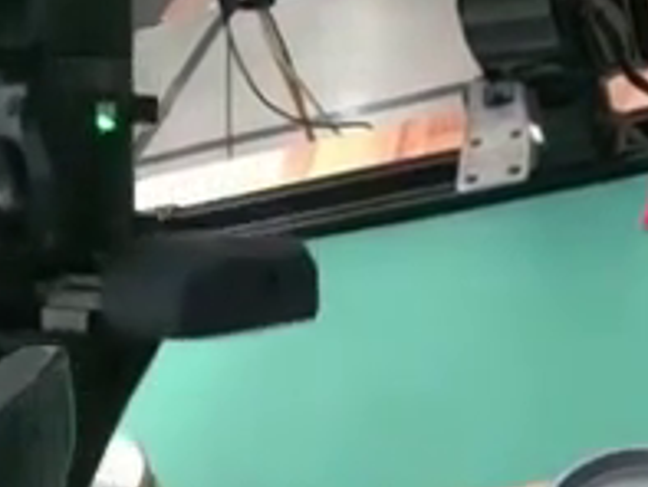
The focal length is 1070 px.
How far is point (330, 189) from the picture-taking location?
0.82 m

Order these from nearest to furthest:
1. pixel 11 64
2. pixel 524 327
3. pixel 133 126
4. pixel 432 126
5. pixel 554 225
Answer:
pixel 11 64
pixel 133 126
pixel 524 327
pixel 554 225
pixel 432 126

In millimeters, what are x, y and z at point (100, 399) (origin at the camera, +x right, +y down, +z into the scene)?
(-76, 53, 364)

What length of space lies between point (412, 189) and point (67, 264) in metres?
0.47

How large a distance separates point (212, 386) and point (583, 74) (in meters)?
0.31

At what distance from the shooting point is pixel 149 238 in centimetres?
32.7

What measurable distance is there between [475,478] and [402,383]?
0.09m

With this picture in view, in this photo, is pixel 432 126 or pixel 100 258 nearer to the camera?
pixel 100 258

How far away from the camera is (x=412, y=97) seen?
307.0 cm

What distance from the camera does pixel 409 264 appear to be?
28.02 inches

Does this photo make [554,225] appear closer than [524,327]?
No

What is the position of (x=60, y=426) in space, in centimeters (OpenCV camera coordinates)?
(-2.5, 1.8, 10.3)

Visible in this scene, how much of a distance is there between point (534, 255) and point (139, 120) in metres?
0.37

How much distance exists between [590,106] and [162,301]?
476 millimetres

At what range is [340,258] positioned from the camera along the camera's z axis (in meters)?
0.74

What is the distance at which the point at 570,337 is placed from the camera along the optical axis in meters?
0.59

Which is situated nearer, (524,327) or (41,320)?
(41,320)

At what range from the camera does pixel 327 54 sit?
11.663 ft

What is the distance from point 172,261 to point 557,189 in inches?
18.60

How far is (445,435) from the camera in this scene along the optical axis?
55.9 cm

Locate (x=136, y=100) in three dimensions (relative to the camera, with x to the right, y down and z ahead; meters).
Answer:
(-0.063, -0.049, 0.361)

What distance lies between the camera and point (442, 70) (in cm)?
315.3

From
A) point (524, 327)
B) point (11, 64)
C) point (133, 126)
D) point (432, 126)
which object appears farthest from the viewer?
point (432, 126)
